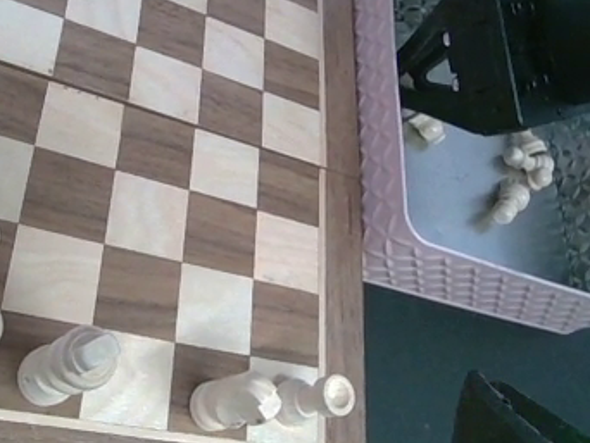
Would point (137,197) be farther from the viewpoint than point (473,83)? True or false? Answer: false
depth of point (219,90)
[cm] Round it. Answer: 28
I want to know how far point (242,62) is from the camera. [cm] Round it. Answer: 30
